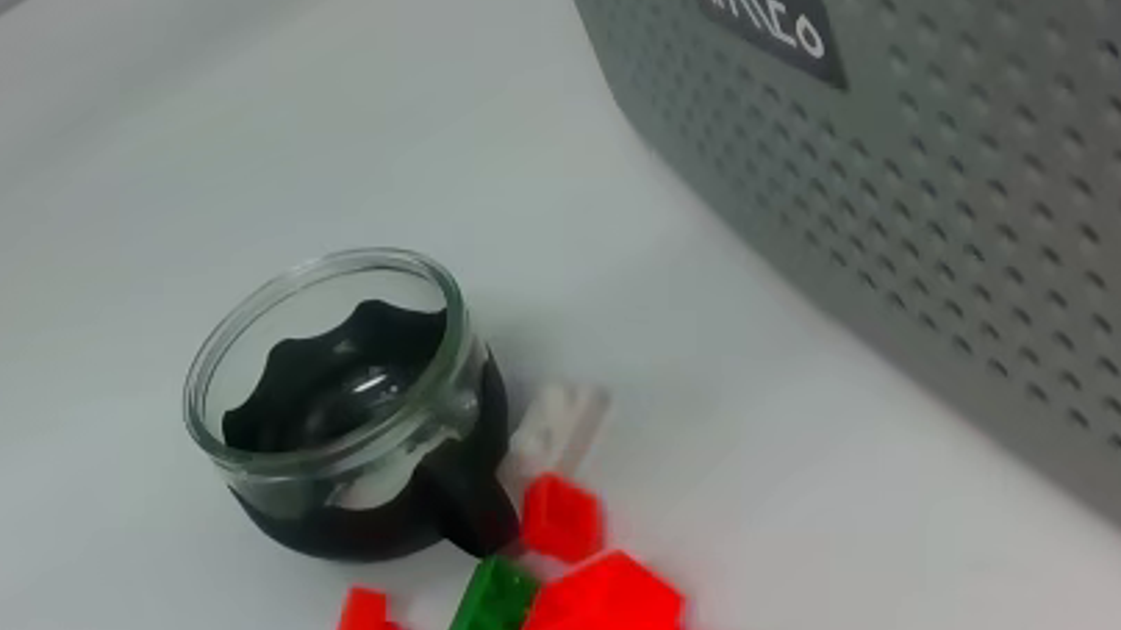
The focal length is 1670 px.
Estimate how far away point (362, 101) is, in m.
0.58
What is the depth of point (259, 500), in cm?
41.2
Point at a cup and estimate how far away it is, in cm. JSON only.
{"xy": [348, 392], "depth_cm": 44.4}
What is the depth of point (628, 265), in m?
0.46
